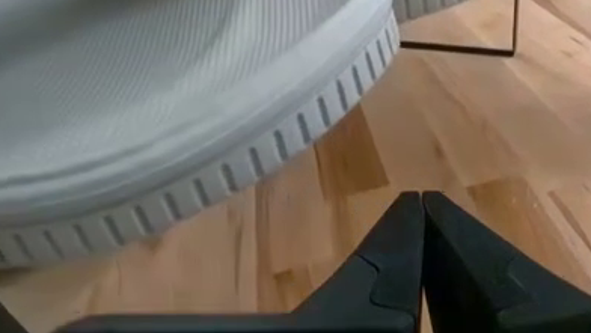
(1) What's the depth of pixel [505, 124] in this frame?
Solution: Roughly 13.4in.
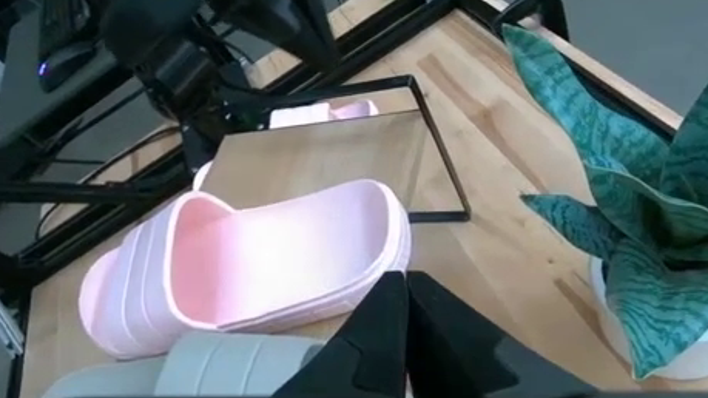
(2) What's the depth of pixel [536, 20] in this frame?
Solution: Roughly 23.5in.
